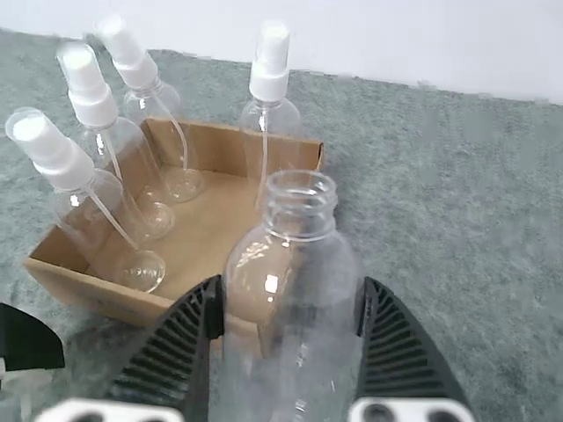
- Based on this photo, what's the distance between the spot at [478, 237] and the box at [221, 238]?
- About 0.20 metres.
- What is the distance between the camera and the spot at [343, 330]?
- Looks like 0.12 metres.
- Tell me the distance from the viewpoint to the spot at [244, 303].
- Somewhere near 0.12 metres.
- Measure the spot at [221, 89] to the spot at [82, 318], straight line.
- Approximately 0.28 metres.
